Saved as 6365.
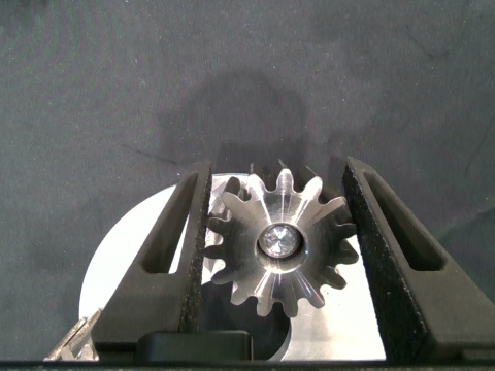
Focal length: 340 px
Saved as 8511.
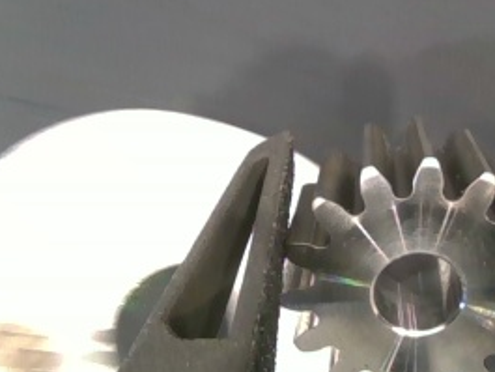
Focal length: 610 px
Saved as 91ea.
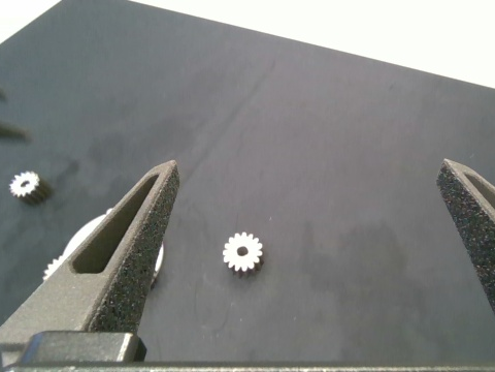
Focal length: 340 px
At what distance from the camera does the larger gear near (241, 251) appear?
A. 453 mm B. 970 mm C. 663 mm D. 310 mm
A
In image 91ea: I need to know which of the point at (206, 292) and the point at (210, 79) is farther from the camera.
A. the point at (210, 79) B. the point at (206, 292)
A
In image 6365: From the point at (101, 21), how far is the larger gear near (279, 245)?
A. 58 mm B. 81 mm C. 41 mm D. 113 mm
D
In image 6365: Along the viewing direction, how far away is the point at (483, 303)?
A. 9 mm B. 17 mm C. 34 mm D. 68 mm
D
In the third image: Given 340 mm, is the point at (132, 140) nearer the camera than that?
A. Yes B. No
B
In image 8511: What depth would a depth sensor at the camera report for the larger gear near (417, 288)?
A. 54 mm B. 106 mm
B
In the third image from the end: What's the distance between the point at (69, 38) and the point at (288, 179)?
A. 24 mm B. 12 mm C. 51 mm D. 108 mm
D
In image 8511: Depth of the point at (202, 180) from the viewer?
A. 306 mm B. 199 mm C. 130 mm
B
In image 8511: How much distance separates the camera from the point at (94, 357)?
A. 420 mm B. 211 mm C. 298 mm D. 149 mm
B
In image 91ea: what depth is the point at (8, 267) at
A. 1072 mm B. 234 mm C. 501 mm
C
